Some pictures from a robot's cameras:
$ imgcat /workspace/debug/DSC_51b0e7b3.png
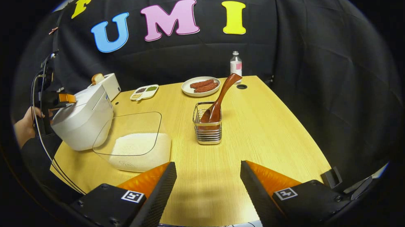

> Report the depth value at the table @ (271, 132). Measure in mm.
371
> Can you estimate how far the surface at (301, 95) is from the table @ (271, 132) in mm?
609
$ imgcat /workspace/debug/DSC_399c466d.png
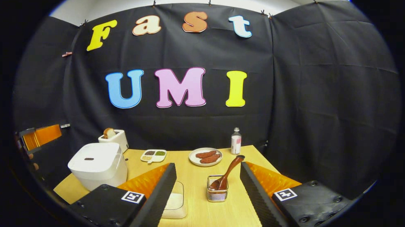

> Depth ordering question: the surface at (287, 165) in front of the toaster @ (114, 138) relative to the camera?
no
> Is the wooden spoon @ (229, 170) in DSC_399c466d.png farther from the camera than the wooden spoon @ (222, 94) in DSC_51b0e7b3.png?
yes
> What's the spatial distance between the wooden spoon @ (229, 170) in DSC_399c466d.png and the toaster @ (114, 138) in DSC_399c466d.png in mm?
705
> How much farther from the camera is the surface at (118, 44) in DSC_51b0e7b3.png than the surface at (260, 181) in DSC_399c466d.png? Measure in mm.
540
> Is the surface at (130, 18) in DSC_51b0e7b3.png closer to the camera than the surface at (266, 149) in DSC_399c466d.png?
yes
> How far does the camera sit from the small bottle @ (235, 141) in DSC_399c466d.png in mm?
768
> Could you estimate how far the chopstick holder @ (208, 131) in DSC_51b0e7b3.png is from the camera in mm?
340
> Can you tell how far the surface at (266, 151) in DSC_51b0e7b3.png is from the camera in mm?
318
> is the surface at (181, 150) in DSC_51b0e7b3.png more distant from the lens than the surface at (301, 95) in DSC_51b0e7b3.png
no
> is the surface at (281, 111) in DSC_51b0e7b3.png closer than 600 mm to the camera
yes
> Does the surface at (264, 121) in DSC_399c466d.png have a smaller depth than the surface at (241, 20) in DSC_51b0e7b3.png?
no
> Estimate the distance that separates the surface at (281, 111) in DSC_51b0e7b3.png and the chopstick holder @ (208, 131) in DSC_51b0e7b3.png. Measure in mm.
310
